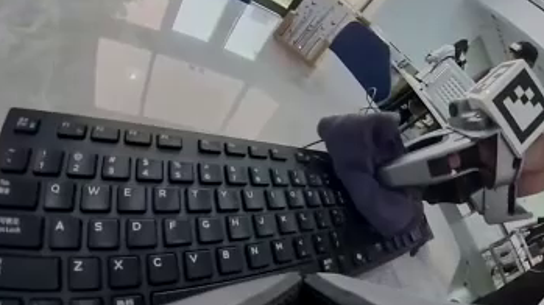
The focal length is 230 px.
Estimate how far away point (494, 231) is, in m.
3.230
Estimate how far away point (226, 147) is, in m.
0.171
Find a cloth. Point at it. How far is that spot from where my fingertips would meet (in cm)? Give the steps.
Where the fingertips would meet: pixel (316, 268), depth ≈ 11.0 cm
Cloth: pixel (365, 164), depth ≈ 23.6 cm
Forward = object depth - fingertip depth = 23.6 - 11.0 = 12.6 cm
Right of the fingertips ≈ 5.9 cm
Down from the fingertips ≈ -4.9 cm
Distance = √(forward² + right² + down²) = √(12.6² + 5.9² + (-4.9)²) = 14.8 cm
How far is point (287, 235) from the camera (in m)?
0.166
